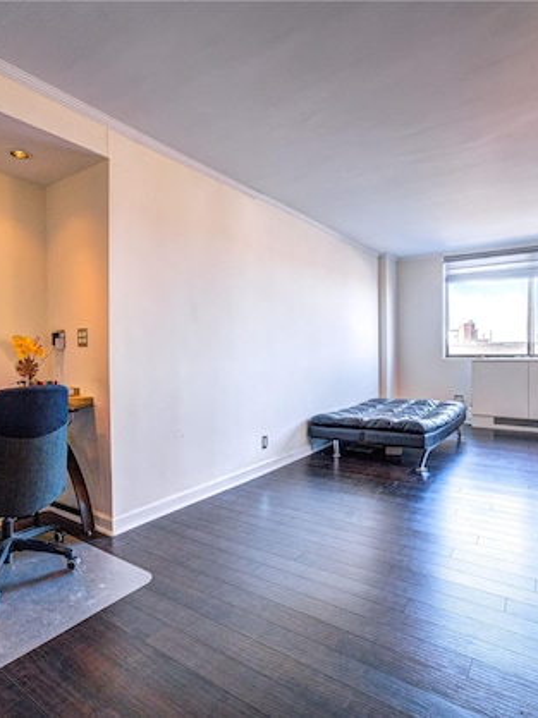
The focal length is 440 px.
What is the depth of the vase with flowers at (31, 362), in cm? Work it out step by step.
Opposite edges: (22, 334), (31, 385)
True size ~ 35.5 cm
Size in the image = sqrt((31 - 22)**2 + (385 - 334)**2) = 52 px
Distance = focal length * true size / size in the image = 440 * 35.5 / 52 = 300.4 cm
